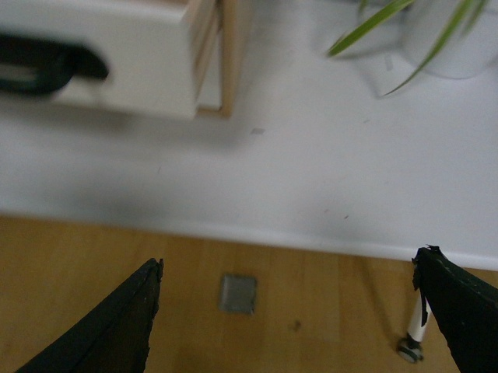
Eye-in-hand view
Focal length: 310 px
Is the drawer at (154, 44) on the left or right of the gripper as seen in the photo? left
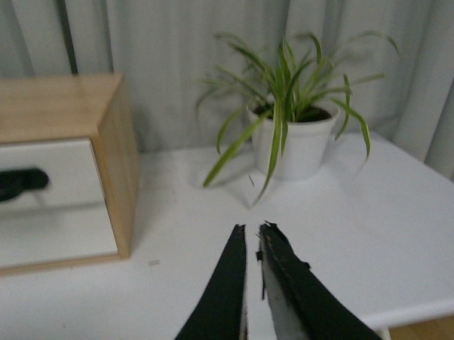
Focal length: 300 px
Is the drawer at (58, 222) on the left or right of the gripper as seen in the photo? left
